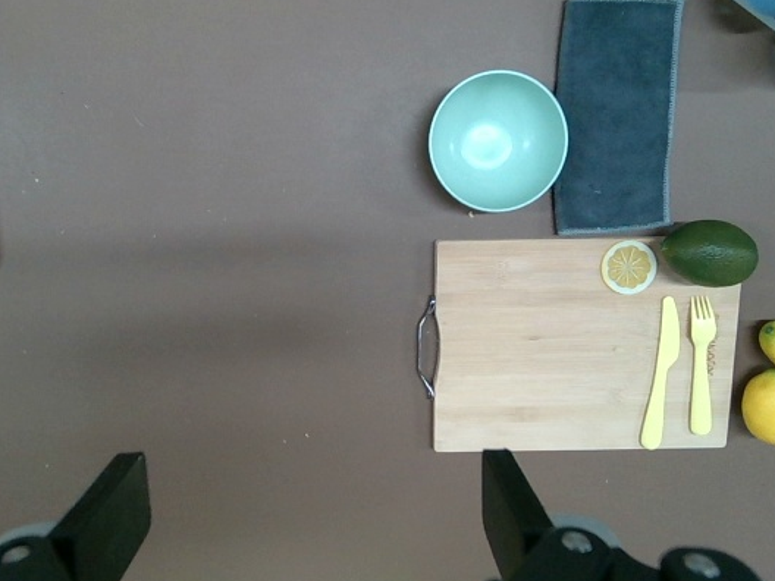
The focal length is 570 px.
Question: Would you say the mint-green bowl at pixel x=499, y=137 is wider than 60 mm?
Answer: yes

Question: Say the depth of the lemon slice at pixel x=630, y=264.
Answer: 60 cm

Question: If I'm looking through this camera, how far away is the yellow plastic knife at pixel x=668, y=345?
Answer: 61 cm

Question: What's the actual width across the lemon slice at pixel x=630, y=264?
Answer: 6 cm

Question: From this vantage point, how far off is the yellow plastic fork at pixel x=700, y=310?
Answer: 60 cm

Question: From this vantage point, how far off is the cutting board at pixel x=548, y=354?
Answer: 61 cm

